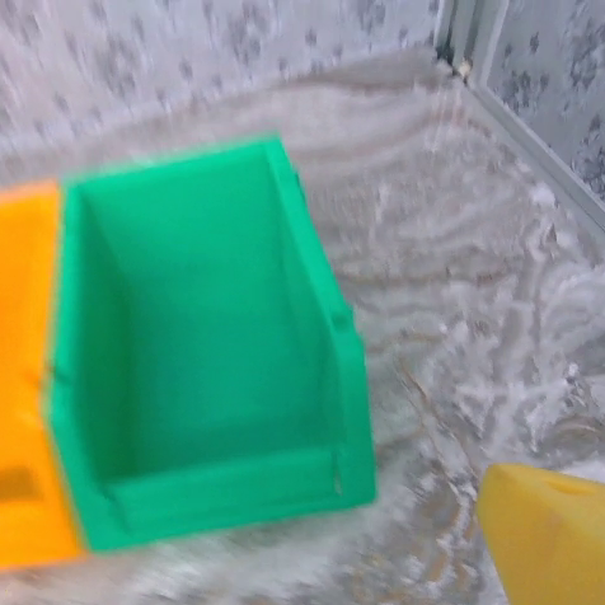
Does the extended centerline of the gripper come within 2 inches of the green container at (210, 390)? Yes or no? no
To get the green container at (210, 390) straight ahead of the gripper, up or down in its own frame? down
